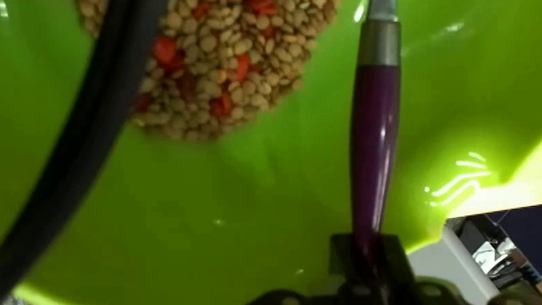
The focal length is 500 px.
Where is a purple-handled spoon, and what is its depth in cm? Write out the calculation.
Pixel: (376, 80)
Opposite edges: (352, 113), (398, 117)
Span in the image = √((398 - 352)² + (117 - 113)²) = 46 px
Real span ≈ 1.4 cm
Distance = focal length × real span / span in the image = 500 × 1.4 / 46 = 15.2 cm
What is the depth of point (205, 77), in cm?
20.5
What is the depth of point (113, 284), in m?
0.15
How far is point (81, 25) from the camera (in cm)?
16.8
